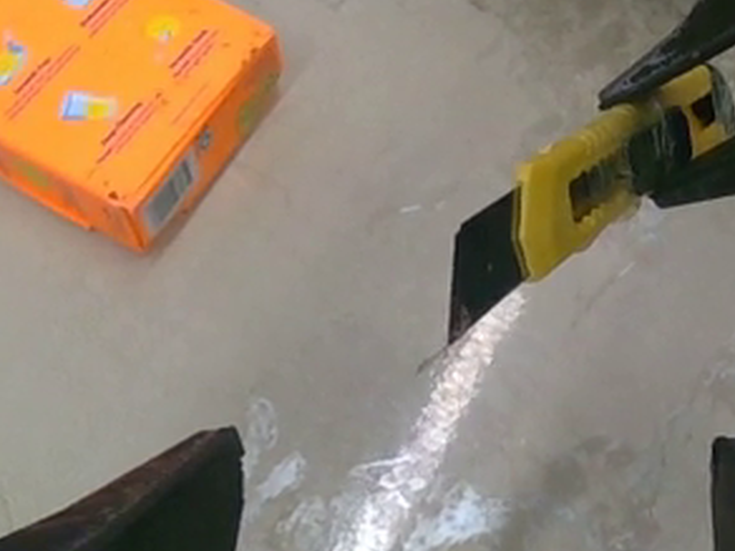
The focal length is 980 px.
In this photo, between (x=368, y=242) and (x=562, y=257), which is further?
(x=368, y=242)

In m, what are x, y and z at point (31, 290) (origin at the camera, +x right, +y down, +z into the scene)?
(-0.135, 0.006, 0.425)

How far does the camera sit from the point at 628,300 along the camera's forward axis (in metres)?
0.419

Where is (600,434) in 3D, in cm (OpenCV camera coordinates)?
(9.5, 6.5, 39.3)

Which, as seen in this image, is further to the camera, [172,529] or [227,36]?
[227,36]

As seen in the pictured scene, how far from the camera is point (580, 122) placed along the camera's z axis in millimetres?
458

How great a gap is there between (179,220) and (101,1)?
9.6 cm

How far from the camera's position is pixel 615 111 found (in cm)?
21.8

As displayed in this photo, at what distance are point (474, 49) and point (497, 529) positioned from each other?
9.10 inches

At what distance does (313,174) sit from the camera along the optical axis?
0.447m

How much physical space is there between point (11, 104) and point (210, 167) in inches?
3.09

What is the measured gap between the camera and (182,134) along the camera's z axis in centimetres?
40.5

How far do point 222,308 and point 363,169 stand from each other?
0.290 feet

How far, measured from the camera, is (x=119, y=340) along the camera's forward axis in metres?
0.415

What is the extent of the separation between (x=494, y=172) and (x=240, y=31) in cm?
12.5

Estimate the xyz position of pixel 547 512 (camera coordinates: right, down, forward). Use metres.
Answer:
(0.071, 0.093, 0.380)

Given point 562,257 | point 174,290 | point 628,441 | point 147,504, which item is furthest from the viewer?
point 174,290

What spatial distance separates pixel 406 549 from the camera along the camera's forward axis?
0.376m

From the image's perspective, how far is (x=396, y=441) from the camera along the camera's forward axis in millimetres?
394

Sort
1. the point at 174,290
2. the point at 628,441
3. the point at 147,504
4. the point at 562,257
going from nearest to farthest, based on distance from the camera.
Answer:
1. the point at 147,504
2. the point at 562,257
3. the point at 628,441
4. the point at 174,290

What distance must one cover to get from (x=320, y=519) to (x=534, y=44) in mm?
249

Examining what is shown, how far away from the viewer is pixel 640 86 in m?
0.214
